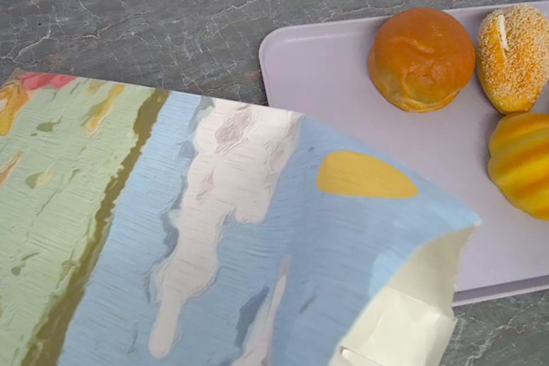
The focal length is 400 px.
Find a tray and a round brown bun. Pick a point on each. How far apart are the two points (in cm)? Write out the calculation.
Tray: pixel (526, 254), depth ≈ 32.6 cm
Round brown bun: pixel (422, 53), depth ≈ 34.5 cm
Offset in the image plane ≈ 17.6 cm
Depth offset = 34.5 − 32.6 = 1.9 cm
Distance = √(offset in the image plane² + depth offset²) = √(17.6² + 1.9²) = 17.7 cm
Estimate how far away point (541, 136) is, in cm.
31.6
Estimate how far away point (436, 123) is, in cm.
37.1
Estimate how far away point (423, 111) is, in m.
0.37
